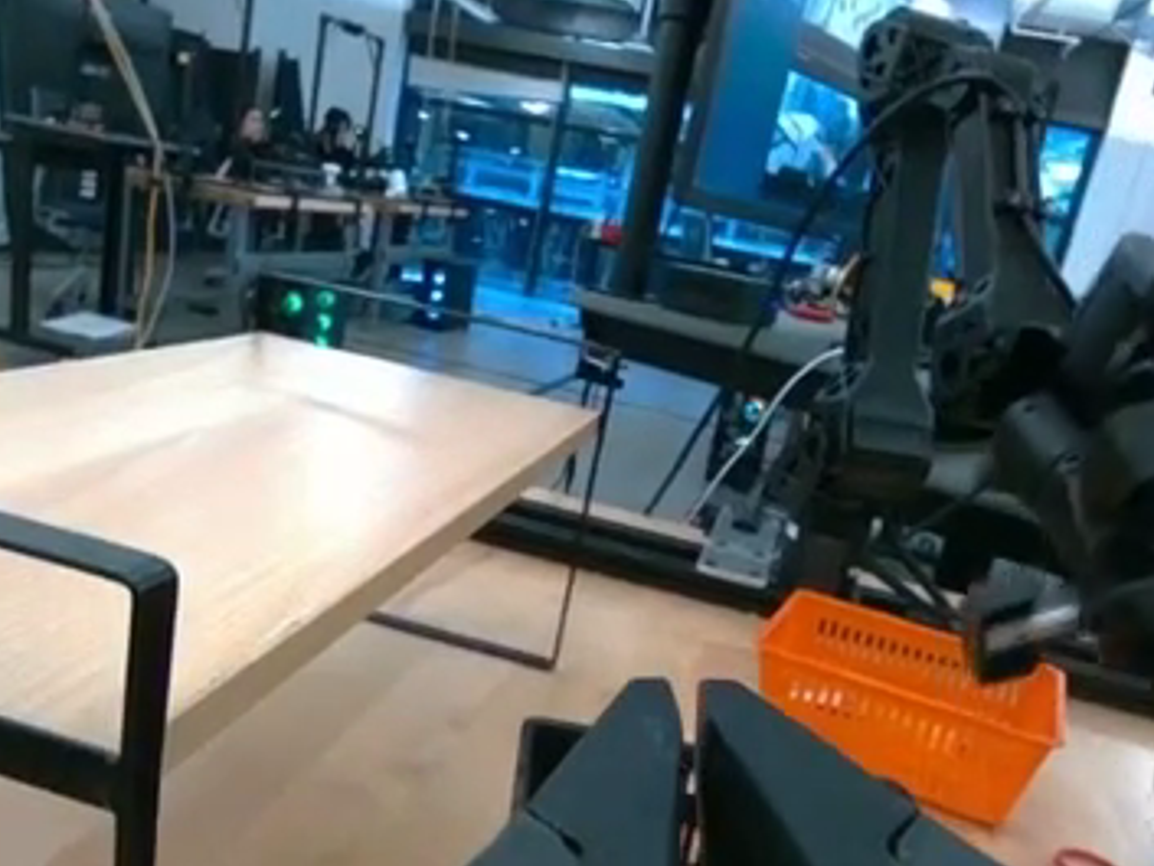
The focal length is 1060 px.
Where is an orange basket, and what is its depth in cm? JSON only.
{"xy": [962, 753], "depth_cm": 50.3}
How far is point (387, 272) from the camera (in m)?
4.621
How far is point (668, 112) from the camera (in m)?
1.146
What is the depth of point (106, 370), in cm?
43.2
